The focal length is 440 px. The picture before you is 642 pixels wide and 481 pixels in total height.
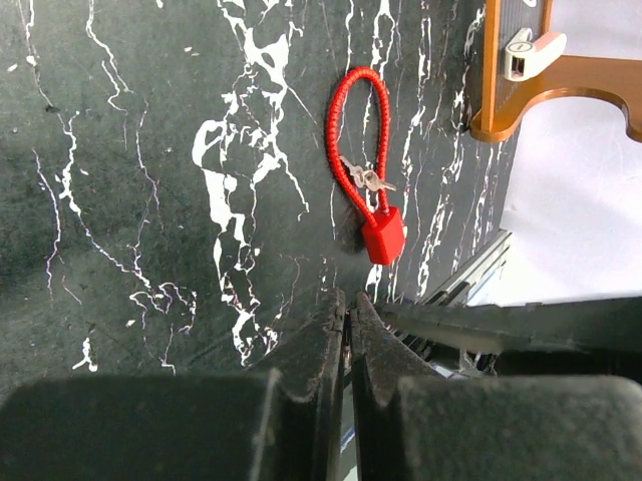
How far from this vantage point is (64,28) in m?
0.136

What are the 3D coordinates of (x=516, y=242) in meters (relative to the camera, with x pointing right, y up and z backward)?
(0.332, -0.002, -0.712)

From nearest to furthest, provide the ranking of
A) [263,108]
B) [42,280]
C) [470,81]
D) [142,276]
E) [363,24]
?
[42,280] < [142,276] < [263,108] < [363,24] < [470,81]

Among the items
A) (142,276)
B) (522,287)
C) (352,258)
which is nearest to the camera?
(142,276)

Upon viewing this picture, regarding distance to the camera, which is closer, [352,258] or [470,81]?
[352,258]

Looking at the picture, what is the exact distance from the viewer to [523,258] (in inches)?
28.18

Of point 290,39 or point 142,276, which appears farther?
point 290,39

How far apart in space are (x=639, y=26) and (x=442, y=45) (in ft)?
1.208

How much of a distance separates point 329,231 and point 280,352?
0.194m

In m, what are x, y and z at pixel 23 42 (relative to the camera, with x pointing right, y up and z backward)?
(-0.085, 0.057, -0.130)

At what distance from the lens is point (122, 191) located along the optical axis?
166 mm

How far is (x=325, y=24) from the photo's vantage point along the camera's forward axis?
0.738ft

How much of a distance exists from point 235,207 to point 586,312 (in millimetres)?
155

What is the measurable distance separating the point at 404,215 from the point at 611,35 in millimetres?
423

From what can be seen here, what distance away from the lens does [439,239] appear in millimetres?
459

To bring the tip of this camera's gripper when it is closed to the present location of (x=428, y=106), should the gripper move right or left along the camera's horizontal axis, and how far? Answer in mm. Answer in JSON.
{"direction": "right", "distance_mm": 79}

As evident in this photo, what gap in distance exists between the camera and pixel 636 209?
58.2 centimetres

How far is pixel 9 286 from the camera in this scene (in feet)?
0.476

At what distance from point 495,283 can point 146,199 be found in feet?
2.220

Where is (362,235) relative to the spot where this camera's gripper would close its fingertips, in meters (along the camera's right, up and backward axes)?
(0.022, 0.022, -0.170)

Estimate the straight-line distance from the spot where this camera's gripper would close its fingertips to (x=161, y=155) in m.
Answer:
0.091

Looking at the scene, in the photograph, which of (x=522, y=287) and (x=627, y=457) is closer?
(x=627, y=457)

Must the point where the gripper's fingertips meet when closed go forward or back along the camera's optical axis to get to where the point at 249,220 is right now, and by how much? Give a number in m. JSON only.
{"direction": "forward", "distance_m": 0.073}

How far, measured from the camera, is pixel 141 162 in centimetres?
16.9

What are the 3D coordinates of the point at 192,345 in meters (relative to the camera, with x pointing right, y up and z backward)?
(-0.062, -0.051, -0.215)

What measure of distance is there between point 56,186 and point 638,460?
164 millimetres

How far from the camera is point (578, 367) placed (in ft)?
0.470
